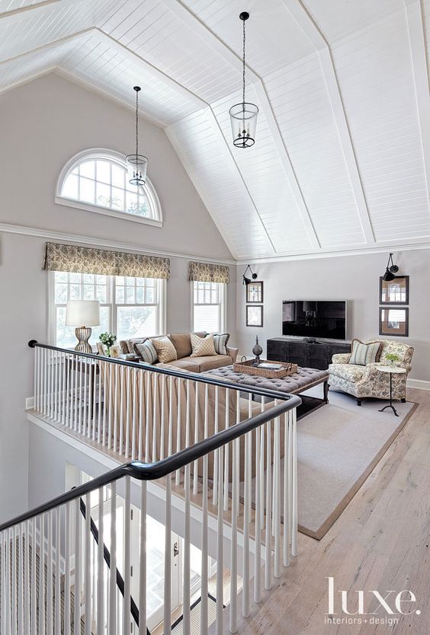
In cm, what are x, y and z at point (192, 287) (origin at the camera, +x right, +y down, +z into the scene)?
(-48, -65, 730)

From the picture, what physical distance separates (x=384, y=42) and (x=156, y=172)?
3.99 m

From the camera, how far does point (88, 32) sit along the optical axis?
13.4ft

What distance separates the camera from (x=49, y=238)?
4.90m

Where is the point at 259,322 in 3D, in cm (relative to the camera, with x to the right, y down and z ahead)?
(108, 12, 827)

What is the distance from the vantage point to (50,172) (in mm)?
4910

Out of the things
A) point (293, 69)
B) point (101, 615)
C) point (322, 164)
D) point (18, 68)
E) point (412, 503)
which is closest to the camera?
point (101, 615)

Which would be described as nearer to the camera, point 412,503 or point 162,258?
point 412,503

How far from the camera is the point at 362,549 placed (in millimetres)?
2125

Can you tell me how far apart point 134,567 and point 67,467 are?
5.30 feet

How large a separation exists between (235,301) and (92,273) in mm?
4091

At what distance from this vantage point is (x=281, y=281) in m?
7.86

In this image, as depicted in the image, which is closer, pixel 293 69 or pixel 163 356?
pixel 293 69

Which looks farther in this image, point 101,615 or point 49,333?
point 49,333

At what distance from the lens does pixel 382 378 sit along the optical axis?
16.7 feet

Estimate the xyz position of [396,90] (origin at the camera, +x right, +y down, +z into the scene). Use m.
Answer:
(2.38, -2.97, 4.46)

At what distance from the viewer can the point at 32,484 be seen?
458 centimetres

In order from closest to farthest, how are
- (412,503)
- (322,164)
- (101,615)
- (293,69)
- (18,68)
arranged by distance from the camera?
1. (101,615)
2. (412,503)
3. (18,68)
4. (293,69)
5. (322,164)

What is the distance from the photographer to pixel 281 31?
13.5 feet

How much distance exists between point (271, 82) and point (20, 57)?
326cm

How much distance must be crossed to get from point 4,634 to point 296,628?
2.19 m

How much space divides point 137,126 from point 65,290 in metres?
3.22

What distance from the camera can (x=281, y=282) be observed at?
7.87 metres
